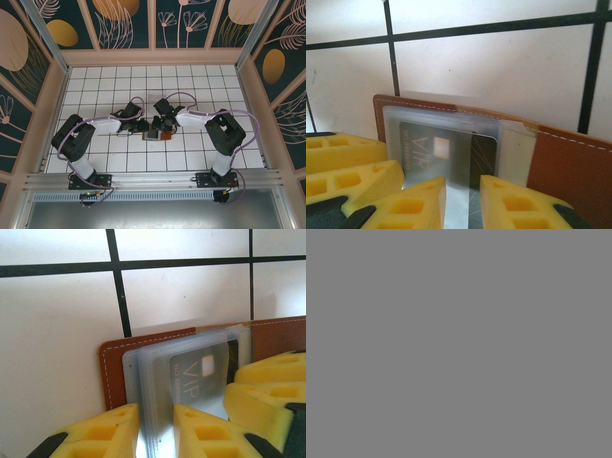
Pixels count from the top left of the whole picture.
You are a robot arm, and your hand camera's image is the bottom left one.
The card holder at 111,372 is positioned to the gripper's left.
